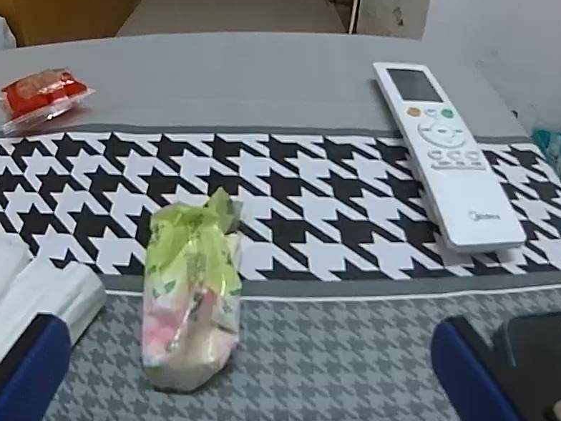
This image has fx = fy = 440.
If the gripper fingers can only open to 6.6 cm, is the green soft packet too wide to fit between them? no
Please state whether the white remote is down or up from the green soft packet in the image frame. up
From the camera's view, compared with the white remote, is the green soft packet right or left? left
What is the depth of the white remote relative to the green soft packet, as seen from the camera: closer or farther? farther
